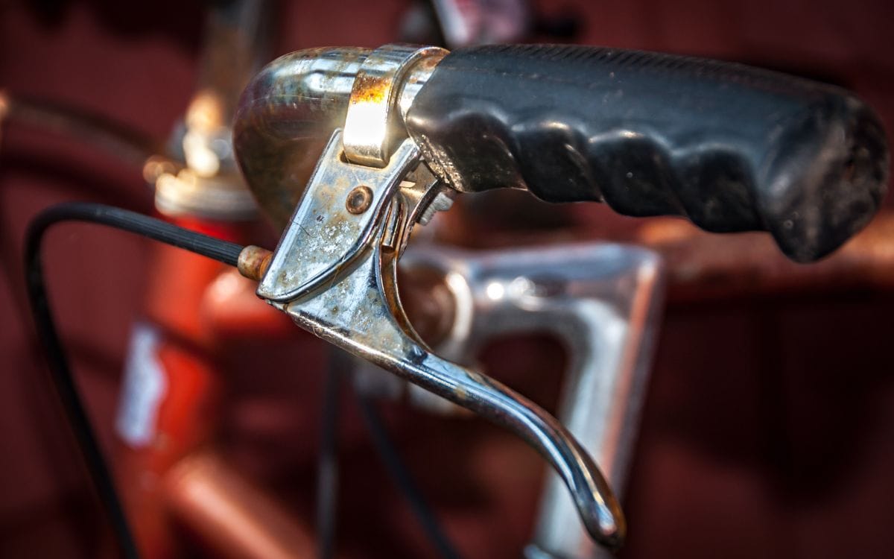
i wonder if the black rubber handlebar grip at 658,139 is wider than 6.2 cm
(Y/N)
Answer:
N
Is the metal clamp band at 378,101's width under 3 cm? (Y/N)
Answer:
Y
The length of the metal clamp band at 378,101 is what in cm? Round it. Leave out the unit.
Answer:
3
